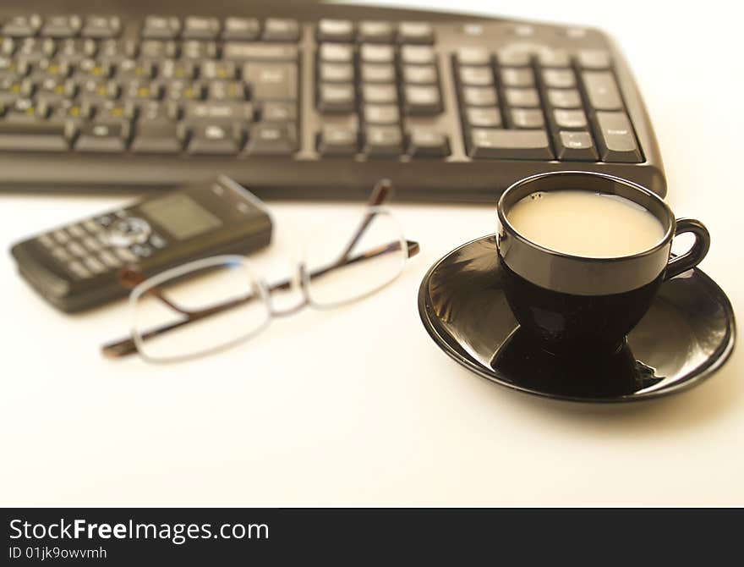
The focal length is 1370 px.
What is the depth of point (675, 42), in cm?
81.6
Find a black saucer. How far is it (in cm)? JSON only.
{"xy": [530, 370], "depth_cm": 51.1}
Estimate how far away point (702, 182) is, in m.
0.655
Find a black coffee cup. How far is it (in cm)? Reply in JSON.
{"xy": [587, 281], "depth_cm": 49.2}
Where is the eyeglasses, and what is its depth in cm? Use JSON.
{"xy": [247, 296], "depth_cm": 56.9}
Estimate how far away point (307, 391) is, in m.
0.518
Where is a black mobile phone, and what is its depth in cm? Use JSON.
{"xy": [140, 242], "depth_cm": 57.7}
